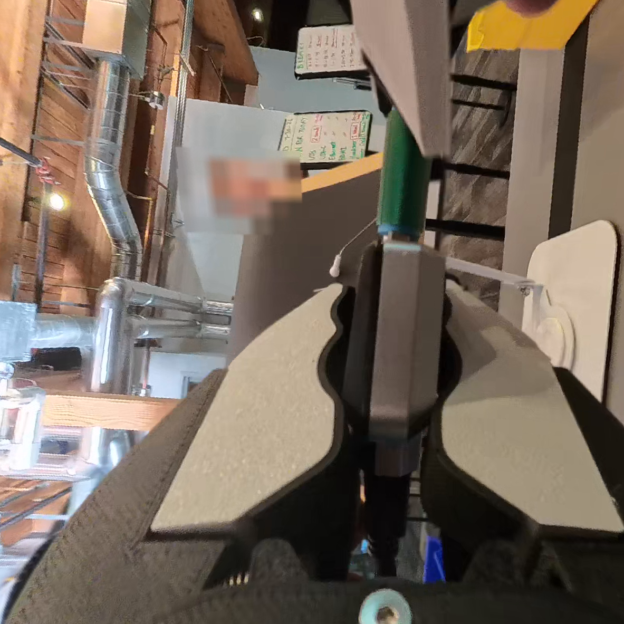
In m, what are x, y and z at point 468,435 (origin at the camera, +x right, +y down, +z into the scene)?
(0.028, 0.022, 0.072)

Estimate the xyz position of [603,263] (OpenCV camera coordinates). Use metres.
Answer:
(0.236, -0.040, 0.308)

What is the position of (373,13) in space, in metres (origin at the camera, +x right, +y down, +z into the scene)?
(0.011, -0.052, 0.075)

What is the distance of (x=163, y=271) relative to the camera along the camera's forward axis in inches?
187.21

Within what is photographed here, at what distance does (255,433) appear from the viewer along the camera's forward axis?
7.9 cm

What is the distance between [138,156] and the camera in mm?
4342

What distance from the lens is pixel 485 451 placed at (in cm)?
6.8

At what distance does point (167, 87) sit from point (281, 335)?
5.20 meters

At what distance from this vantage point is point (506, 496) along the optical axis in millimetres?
61

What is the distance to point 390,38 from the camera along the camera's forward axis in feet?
0.24

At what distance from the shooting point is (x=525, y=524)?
5.7 cm

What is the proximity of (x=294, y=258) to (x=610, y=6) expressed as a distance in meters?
0.38

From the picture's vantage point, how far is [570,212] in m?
0.38

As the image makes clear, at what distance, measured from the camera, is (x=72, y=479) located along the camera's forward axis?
305.1 cm

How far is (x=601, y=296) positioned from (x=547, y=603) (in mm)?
335
